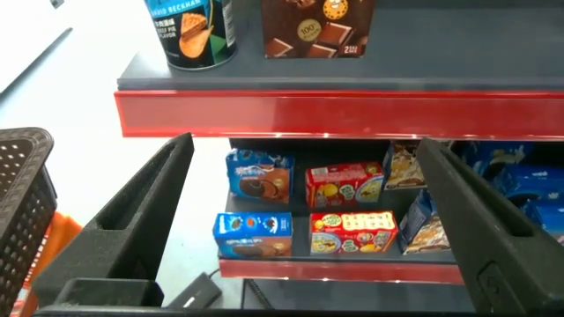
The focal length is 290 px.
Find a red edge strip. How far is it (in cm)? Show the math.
Position in the image: (355, 114)
Edges: (339, 91), (339, 138)
Apparent span = 138 − 91 = 47 px
Physical span ≈ 4.0 cm
Distance from the camera = focal length × physical span ÷ apparent span = 290 × 4.0 ÷ 47 = 24.7 cm
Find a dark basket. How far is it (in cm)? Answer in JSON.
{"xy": [28, 196], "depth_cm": 25.3}
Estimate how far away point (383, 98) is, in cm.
23.4
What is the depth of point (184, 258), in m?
1.05
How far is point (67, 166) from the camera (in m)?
1.34
